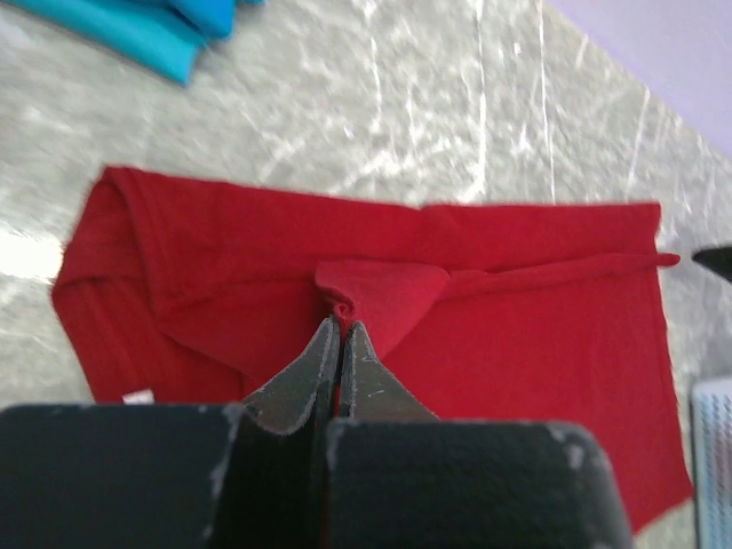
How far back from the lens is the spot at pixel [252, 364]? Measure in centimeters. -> It's about 28.4 cm away.
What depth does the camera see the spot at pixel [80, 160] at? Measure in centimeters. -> Somewhere near 25.5 cm.
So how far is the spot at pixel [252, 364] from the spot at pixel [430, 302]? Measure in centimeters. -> Around 14.6 cm.
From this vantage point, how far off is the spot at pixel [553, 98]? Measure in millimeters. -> 507 mm or so.
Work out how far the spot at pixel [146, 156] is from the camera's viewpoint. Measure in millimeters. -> Its depth is about 274 mm.
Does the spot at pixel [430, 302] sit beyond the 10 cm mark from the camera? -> Yep.
